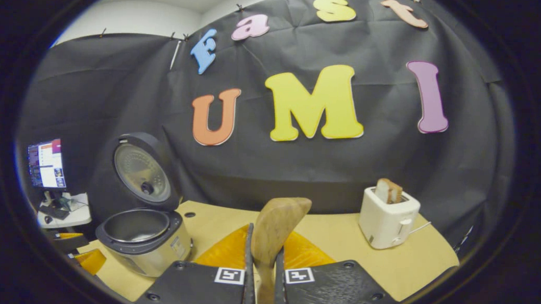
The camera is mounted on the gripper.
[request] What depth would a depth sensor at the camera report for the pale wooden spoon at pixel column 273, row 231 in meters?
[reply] 0.090 meters
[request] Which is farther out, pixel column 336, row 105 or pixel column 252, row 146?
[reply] pixel column 252, row 146
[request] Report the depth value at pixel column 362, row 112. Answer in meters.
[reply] 0.544 meters
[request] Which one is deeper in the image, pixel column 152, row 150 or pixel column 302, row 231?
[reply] pixel column 302, row 231
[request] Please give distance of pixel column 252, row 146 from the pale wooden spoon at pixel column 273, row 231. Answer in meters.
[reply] 0.690 meters
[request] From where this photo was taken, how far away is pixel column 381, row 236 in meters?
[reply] 0.342 meters
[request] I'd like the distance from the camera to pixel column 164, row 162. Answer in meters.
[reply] 0.364 meters
